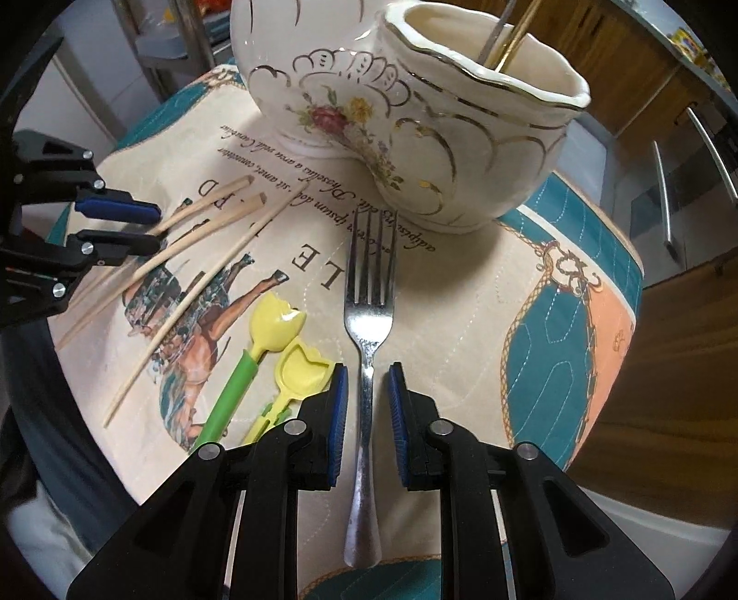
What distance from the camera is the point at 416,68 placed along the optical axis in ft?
0.21

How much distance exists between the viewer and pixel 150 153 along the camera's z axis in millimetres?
150

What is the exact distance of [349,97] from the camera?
0.09 metres

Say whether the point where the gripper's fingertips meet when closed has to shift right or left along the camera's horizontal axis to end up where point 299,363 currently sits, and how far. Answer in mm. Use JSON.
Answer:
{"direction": "left", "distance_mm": 33}

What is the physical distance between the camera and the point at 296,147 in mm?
146

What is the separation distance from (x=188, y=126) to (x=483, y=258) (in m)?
0.23

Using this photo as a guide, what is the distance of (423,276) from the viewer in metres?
0.14

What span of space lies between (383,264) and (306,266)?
0.04 metres

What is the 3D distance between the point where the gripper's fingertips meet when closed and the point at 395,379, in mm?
23

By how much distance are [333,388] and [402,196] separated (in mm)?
86

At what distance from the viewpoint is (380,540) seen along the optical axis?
0.354ft

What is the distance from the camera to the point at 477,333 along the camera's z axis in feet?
0.44

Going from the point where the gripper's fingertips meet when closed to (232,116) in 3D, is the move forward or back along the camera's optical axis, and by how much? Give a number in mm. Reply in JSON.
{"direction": "forward", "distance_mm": 29}

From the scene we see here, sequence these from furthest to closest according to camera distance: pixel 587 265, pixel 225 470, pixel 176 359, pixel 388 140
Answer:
pixel 587 265
pixel 176 359
pixel 388 140
pixel 225 470

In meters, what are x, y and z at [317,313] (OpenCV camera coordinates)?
(-0.024, 0.004, 0.133)

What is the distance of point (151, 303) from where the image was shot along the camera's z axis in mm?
126

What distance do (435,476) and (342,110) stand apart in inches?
5.34

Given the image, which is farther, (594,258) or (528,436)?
(594,258)

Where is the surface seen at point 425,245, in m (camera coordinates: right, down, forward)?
(0.029, -0.031, 0.144)

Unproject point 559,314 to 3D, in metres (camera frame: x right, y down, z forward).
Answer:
(0.111, 0.005, 0.139)

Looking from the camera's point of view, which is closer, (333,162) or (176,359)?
(176,359)

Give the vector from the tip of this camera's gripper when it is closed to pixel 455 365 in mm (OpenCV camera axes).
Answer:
(40, -7, 2)

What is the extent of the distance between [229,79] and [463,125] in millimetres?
230

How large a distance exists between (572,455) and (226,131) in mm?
311

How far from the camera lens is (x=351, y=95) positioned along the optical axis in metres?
0.09

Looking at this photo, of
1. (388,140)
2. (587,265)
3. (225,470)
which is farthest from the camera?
(587,265)

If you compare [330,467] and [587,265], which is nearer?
[330,467]
